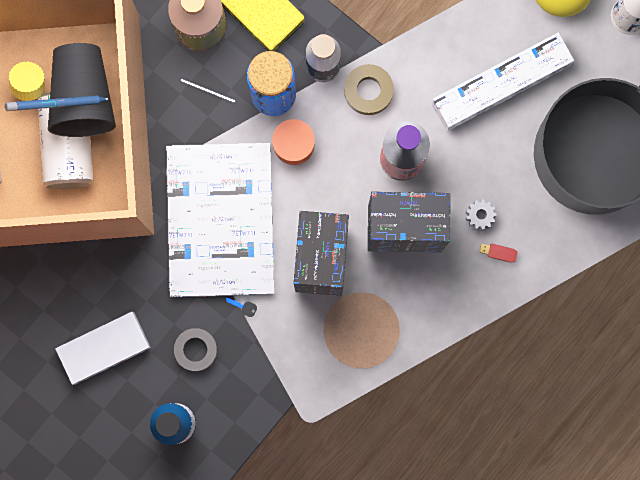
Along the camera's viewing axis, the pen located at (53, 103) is 2.12 m out.
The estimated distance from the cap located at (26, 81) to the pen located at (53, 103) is 0.12 m.
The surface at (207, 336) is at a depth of 2.25 m.
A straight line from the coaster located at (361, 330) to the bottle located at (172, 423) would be 0.29 m long.
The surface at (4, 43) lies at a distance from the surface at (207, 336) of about 0.48 m.
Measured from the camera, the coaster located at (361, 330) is 2.26 m away.
